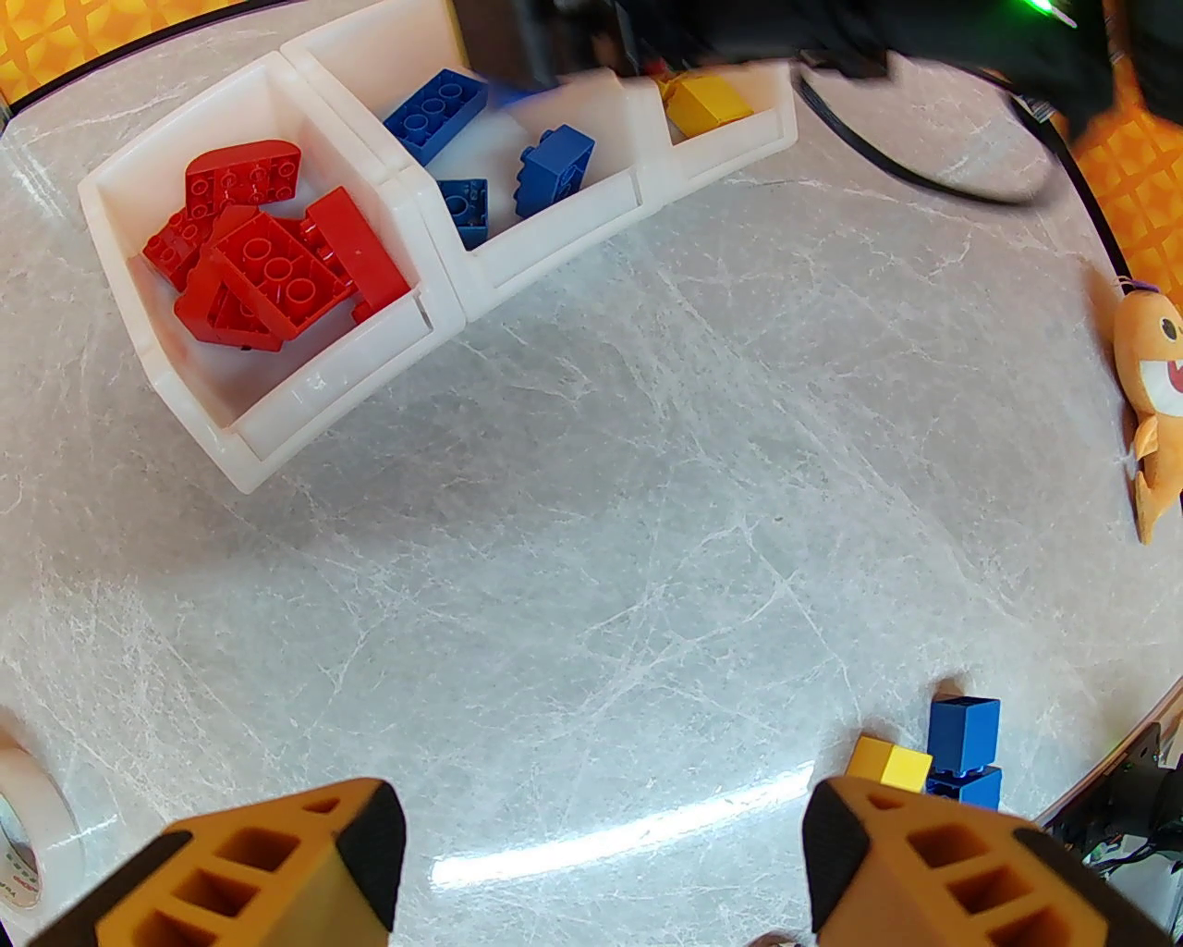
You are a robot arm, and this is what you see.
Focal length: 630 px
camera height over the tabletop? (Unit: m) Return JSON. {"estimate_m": 0.273}
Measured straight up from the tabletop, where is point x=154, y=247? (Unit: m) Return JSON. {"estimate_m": 0.024}
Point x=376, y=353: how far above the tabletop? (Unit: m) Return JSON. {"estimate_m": 0.038}
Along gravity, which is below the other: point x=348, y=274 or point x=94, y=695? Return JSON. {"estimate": "point x=94, y=695"}
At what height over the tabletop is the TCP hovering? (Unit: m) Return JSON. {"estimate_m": 0.176}
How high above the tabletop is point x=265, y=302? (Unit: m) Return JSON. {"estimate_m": 0.048}
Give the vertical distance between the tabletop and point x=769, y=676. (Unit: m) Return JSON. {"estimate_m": 0.000}
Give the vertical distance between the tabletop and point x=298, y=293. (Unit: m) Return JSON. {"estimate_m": 0.040}
